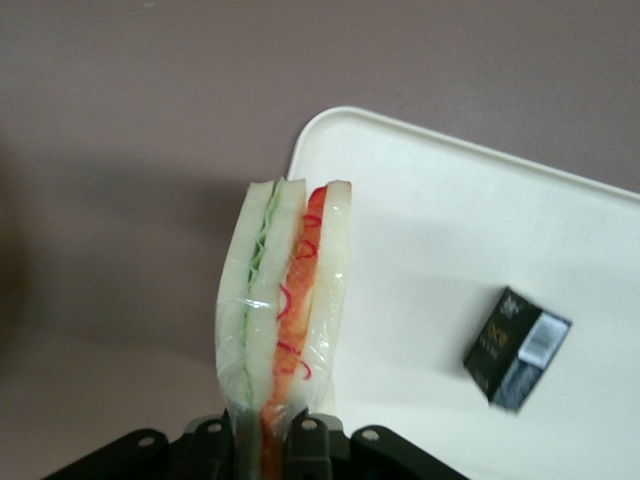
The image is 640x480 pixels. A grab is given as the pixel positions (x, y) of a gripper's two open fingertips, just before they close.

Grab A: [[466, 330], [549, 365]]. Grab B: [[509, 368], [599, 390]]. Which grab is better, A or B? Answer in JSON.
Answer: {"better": "A", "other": "finger_hits_object"}

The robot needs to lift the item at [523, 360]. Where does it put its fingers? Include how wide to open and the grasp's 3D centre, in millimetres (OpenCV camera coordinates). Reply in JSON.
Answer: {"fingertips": [[474, 394], [553, 300]], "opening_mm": 88, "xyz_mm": [137, 75, 278]}

